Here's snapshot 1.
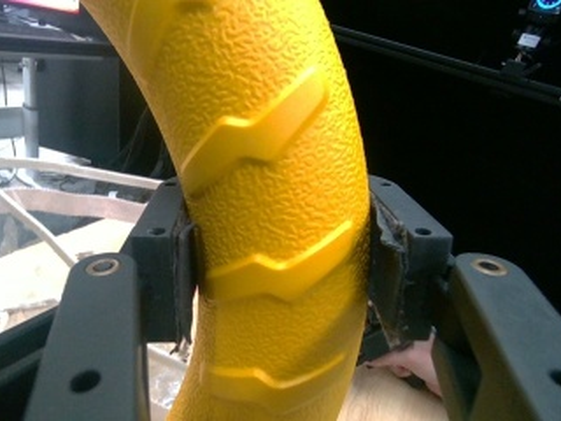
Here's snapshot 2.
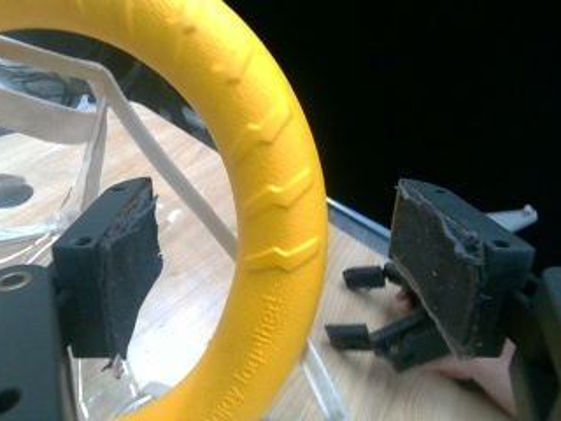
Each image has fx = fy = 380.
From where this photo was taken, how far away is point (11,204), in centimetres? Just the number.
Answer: 35.0
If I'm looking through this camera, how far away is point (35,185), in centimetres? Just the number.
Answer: 37.9
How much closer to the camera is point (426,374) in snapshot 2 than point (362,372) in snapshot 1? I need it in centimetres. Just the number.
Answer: 14.2
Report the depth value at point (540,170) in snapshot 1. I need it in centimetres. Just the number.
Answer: 109.7
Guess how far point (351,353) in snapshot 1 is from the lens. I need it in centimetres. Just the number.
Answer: 9.6
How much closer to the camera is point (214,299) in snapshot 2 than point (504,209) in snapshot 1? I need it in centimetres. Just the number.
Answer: 81.8
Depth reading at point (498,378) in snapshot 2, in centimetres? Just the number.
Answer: 34.0
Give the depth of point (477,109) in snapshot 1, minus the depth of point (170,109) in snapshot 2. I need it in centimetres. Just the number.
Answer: -43.4
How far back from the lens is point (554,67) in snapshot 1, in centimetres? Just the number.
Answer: 105.4
